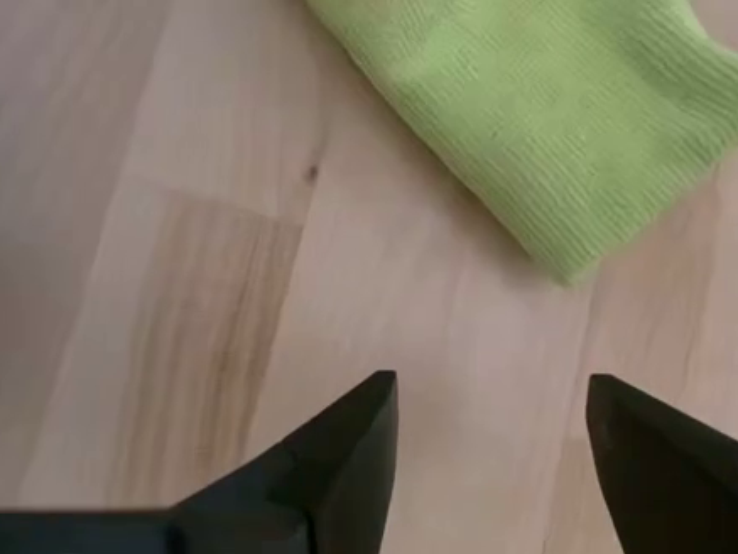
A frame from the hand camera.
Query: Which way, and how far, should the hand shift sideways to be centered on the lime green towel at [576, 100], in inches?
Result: Right: 0.9 inches.
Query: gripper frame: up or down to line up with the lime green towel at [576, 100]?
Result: Up.
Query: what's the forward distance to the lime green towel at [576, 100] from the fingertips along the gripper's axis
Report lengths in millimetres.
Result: 65 millimetres.
